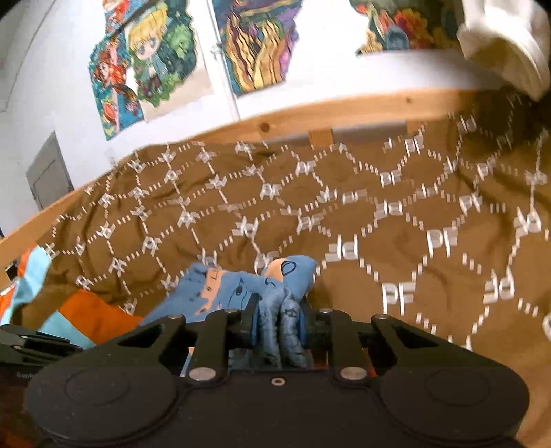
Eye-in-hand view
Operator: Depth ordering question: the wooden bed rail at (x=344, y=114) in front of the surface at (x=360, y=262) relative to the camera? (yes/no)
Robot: No.
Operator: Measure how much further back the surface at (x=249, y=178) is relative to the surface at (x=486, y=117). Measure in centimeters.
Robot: 19.4
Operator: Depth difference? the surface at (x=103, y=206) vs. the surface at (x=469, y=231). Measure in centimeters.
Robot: 19.7
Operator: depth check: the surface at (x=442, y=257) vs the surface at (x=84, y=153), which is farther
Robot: surface at (x=84, y=153)
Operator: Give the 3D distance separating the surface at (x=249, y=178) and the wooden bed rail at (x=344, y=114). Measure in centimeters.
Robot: 21.3
